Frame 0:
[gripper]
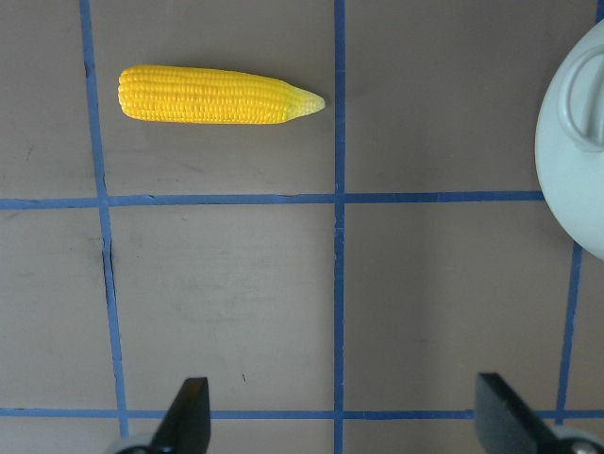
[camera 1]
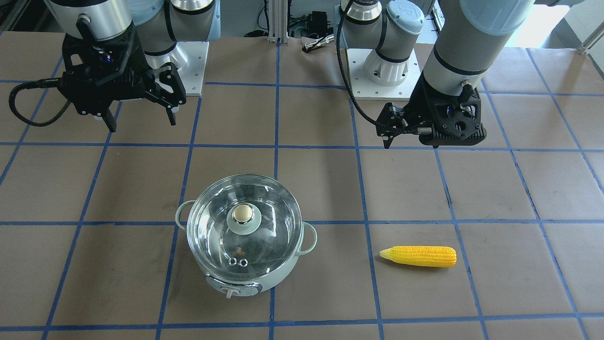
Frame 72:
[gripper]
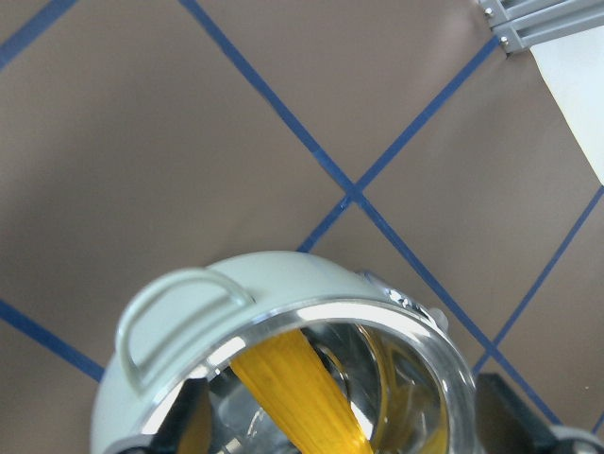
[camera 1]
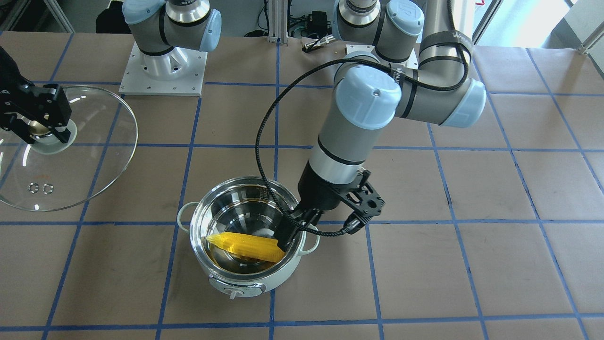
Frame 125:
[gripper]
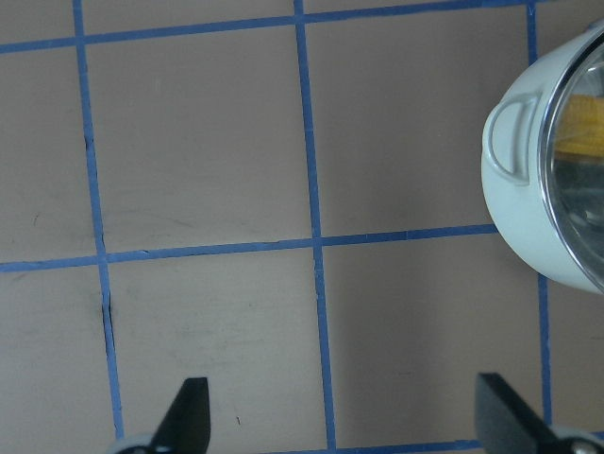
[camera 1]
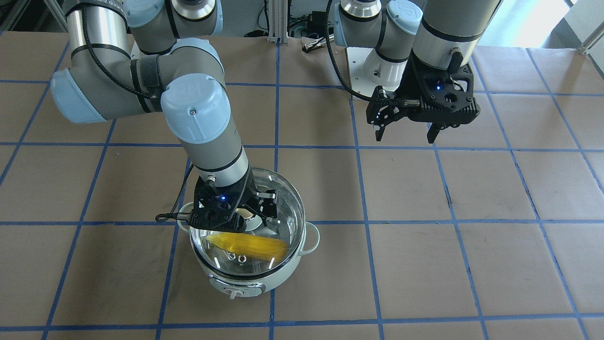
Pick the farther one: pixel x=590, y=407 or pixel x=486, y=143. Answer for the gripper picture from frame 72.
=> Pixel x=590, y=407.
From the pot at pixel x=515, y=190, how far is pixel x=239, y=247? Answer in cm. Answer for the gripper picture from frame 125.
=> Approx. 27.8 cm.
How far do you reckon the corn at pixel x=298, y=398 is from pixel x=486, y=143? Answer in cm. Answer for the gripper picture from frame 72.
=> Approx. 30.3 cm.
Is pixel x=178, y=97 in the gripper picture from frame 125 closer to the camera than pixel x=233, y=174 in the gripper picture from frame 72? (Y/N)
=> N.
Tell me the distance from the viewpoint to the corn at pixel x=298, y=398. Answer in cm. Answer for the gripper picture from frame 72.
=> Approx. 27.5 cm.
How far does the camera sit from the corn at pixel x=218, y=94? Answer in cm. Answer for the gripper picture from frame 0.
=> Approx. 37.6 cm.
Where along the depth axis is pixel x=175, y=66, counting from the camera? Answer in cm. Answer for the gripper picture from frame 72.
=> Approx. 30.9 cm.
